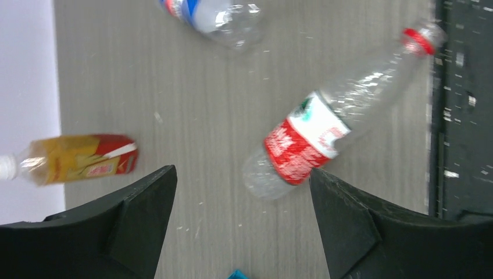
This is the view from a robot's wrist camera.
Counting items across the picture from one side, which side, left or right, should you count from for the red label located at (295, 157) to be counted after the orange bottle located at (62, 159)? left
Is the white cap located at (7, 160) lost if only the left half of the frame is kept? no
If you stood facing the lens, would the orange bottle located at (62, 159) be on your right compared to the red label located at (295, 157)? yes
